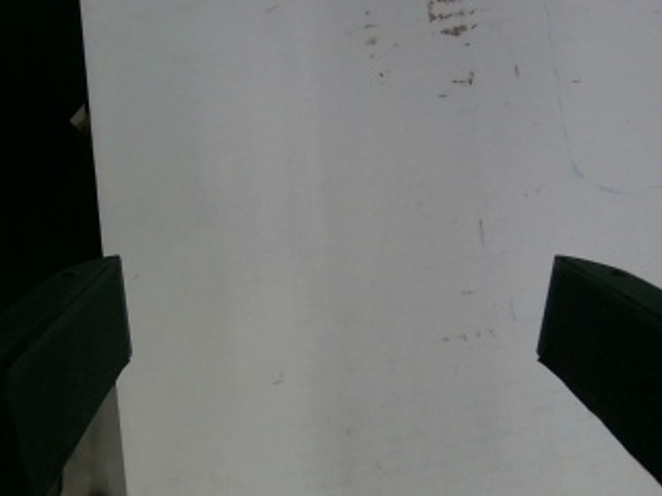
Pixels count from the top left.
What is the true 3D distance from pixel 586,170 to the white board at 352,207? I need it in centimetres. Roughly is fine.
15

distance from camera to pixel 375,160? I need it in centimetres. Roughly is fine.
29

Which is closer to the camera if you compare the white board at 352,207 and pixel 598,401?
pixel 598,401

